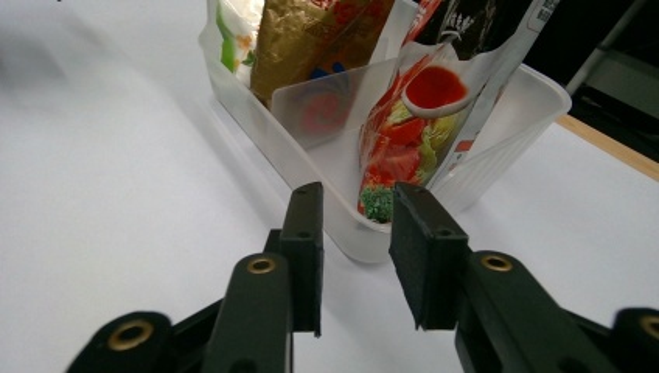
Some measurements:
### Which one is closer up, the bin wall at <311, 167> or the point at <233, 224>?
The bin wall at <311, 167>.

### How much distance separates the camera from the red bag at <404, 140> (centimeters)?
Approx. 15.9 centimeters.

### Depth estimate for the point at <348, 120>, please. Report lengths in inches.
Approx. 10.7 inches.

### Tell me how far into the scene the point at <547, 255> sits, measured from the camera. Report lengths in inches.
Approx. 9.2 inches.

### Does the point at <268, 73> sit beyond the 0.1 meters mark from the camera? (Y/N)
Y.

